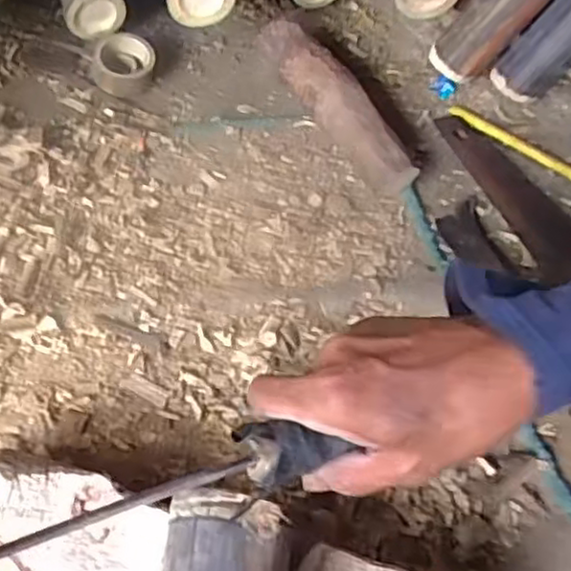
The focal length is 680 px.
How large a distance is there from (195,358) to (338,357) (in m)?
0.24

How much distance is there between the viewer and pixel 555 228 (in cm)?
76.7

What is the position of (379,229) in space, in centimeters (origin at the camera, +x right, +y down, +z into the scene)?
(9.2, -6.0, 71.7)

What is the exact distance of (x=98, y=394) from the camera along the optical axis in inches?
21.55

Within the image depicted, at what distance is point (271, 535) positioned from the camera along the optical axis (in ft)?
1.35

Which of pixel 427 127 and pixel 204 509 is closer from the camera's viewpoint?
pixel 204 509

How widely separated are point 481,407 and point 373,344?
58mm

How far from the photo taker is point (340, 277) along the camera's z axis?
669 mm

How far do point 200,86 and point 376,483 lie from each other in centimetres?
55.1

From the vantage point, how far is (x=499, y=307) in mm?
388

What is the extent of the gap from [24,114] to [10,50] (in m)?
0.11

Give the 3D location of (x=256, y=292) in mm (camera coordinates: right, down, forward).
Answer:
(-30, 5, 639)

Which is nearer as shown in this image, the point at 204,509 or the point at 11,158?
the point at 204,509

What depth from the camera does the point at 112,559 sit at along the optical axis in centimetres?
44.4

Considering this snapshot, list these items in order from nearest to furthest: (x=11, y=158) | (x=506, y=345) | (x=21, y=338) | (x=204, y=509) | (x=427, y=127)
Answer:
1. (x=506, y=345)
2. (x=204, y=509)
3. (x=21, y=338)
4. (x=11, y=158)
5. (x=427, y=127)

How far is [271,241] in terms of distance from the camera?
67.5 centimetres

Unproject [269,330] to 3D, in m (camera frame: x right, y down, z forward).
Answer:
(-0.017, 0.037, 0.612)

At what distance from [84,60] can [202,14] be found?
0.16 metres

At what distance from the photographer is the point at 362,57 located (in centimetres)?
88.2

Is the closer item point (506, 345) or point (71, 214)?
point (506, 345)

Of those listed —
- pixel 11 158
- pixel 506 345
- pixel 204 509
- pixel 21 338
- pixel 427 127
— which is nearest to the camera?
pixel 506 345

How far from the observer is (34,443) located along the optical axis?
0.51 metres

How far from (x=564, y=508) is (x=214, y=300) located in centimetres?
31.1
